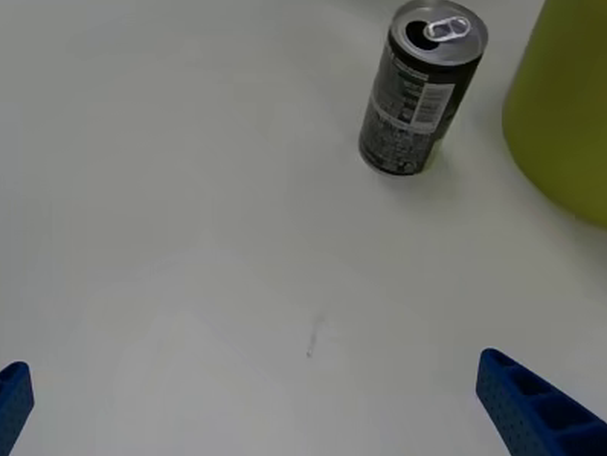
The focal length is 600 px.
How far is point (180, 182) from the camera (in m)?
0.377
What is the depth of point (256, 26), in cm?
46.3
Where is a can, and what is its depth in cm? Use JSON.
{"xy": [426, 63], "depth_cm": 31.0}
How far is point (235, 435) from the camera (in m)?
0.295
